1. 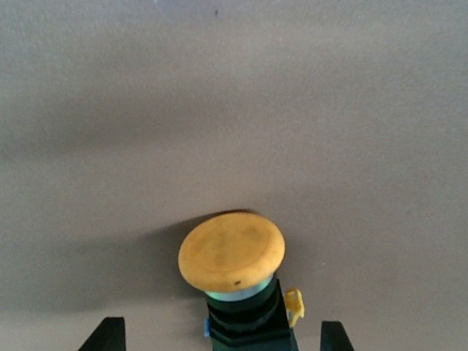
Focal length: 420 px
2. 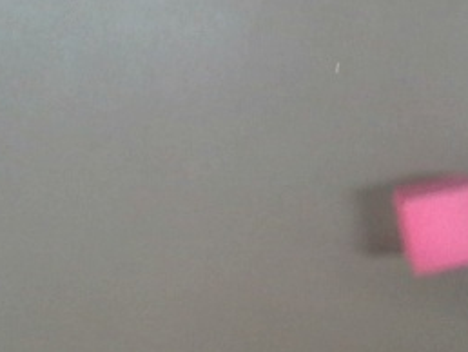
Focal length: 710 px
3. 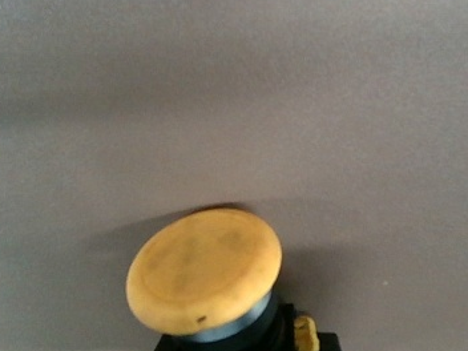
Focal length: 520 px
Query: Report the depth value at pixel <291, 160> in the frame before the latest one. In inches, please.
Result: 23.4 in
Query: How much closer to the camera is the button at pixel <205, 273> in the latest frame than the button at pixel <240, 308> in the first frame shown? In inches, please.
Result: 1.2 in
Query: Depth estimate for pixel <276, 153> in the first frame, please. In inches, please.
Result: 5.9 in
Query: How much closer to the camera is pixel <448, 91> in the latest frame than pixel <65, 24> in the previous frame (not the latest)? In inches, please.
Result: 18.9 in
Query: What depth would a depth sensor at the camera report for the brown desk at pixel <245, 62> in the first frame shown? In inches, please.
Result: 5.3 in
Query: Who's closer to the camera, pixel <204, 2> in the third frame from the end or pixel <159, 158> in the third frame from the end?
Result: pixel <204, 2> in the third frame from the end
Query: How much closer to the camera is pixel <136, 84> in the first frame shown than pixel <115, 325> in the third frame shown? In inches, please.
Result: 1.0 in
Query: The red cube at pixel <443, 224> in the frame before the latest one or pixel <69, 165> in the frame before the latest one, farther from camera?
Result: pixel <69, 165> in the frame before the latest one
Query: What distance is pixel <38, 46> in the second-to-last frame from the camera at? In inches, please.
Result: 23.8 in
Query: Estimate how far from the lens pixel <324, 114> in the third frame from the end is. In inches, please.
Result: 5.7 in
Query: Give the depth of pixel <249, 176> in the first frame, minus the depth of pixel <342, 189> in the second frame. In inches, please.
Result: -17.3 in
